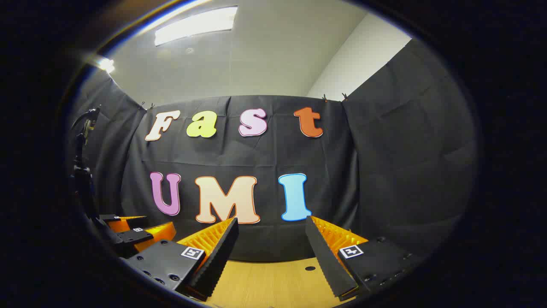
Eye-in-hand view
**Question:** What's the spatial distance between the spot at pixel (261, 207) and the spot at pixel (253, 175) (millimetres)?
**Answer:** 202 mm.

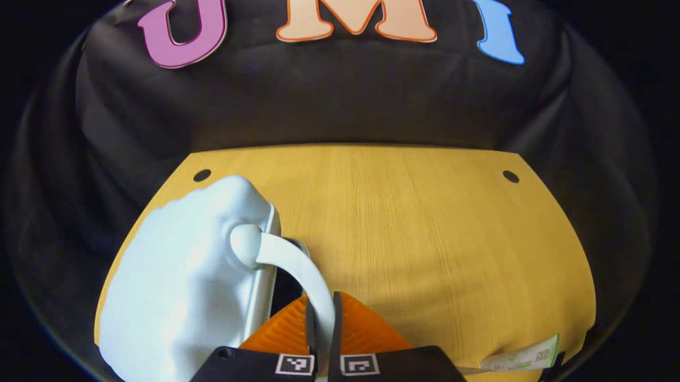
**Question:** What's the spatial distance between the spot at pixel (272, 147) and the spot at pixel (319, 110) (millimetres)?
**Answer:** 194 mm.

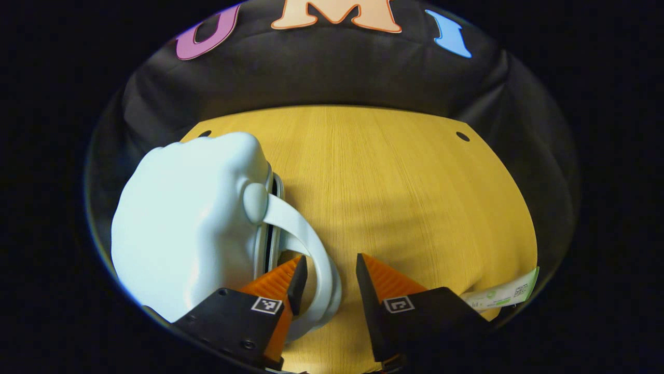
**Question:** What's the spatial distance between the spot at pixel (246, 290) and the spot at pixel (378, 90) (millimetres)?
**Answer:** 563 mm.

